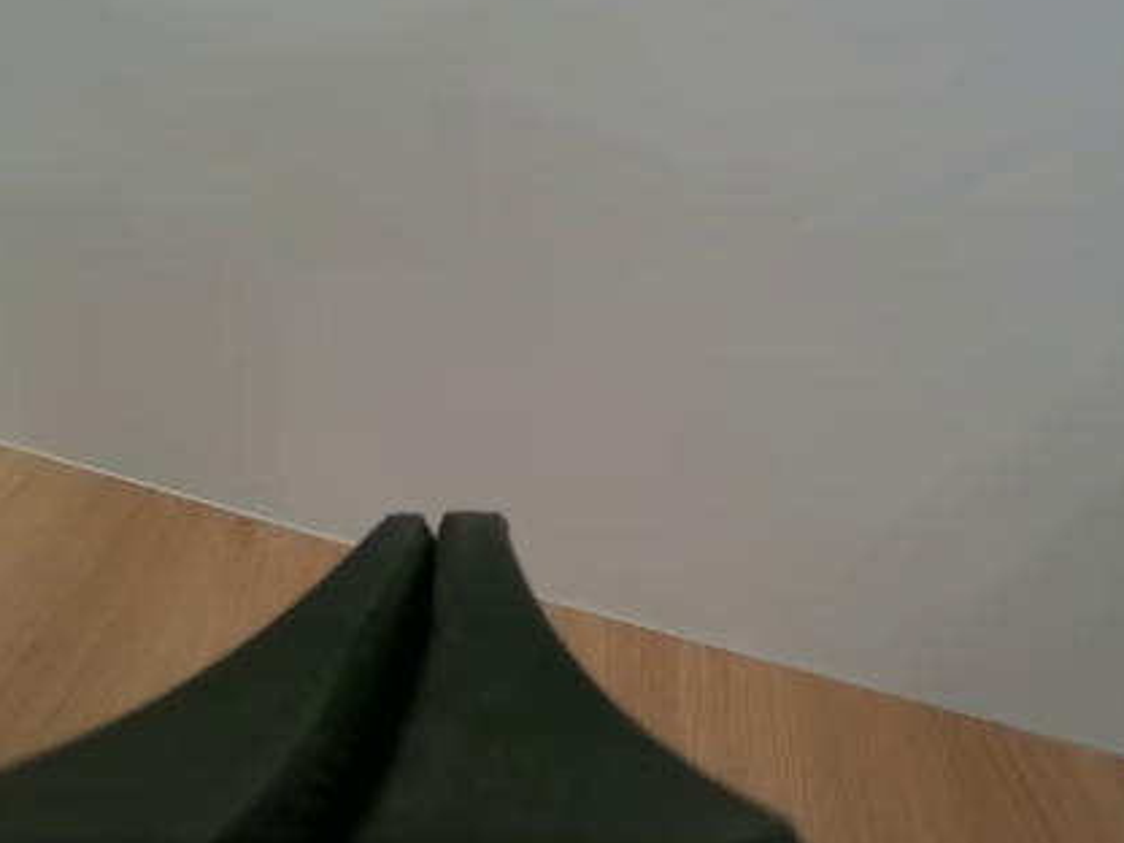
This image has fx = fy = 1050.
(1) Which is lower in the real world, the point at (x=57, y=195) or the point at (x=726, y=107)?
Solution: point at (x=57, y=195)
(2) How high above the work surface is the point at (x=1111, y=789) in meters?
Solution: 0.000
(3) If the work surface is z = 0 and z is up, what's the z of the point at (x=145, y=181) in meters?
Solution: 0.153
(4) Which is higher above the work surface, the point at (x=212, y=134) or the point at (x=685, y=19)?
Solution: point at (x=685, y=19)
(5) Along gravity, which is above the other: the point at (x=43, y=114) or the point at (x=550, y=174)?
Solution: point at (x=550, y=174)
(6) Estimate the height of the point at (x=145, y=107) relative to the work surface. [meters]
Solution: 0.185
